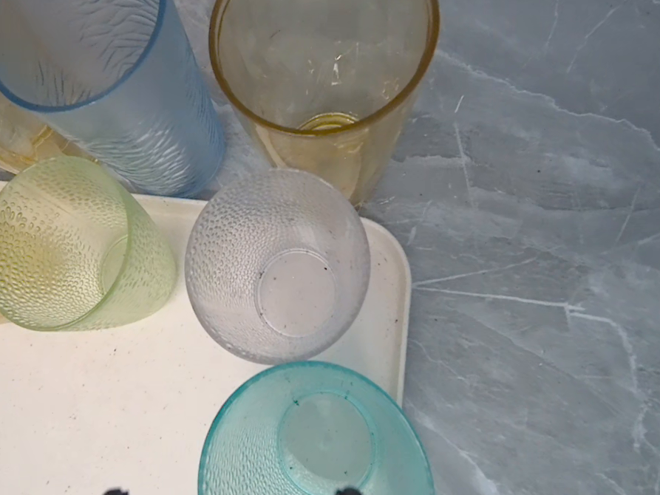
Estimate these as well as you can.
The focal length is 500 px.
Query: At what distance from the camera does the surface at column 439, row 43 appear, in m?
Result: 0.333 meters
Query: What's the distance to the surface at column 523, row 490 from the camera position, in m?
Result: 0.280 meters
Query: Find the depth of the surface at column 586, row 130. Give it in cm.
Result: 31.8 centimeters
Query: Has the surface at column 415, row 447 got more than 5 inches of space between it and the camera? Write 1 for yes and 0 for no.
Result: 1
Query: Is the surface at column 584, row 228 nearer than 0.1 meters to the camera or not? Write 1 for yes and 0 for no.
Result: 0
